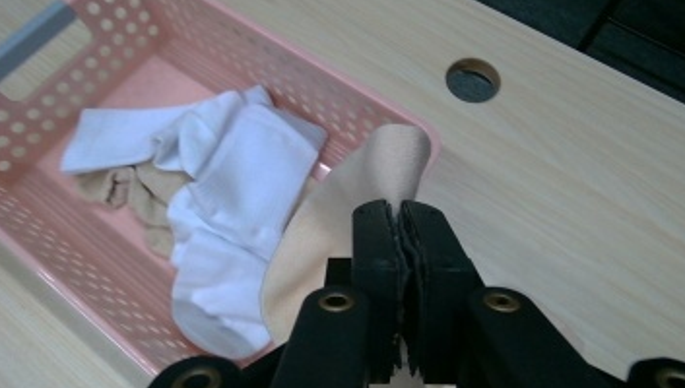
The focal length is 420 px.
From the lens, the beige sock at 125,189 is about 13.3 in away.
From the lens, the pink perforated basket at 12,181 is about 13.7 in away.
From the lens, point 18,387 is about 11.7 in away.
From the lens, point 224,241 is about 12.0 in away.
